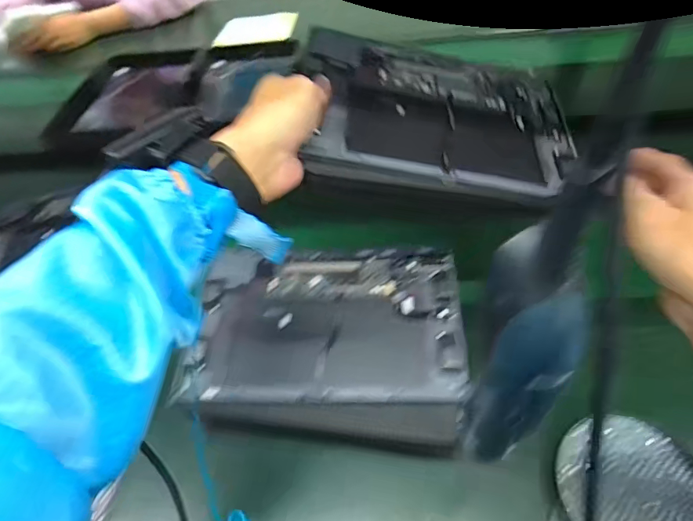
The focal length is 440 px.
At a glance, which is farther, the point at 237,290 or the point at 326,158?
the point at 237,290

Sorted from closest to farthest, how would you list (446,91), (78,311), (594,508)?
(78,311) → (594,508) → (446,91)

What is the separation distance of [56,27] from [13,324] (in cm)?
114.3

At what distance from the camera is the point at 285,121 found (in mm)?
308

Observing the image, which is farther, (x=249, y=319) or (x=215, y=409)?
(x=249, y=319)

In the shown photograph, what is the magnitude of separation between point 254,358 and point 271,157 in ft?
0.642

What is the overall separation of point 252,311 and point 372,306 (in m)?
0.118

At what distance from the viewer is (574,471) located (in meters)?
0.366

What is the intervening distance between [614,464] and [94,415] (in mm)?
391

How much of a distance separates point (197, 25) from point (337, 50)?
924mm

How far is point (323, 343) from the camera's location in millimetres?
411

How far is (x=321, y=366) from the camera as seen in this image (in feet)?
1.303

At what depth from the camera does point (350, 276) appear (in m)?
0.456

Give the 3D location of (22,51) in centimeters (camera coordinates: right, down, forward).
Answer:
(-75.7, -48.8, 103.7)

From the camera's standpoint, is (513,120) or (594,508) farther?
(513,120)

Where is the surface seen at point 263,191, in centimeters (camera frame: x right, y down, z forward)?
(-5.7, -4.8, 30.5)

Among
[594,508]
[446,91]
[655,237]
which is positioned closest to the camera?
[655,237]

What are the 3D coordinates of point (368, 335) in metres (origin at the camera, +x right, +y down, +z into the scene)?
(0.020, 0.070, 0.413)

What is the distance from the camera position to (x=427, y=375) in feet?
1.246

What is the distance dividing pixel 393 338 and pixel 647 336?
0.279m

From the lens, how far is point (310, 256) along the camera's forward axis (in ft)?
1.547

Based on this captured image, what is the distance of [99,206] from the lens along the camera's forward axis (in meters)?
0.228

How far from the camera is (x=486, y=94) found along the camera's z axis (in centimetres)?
43.6
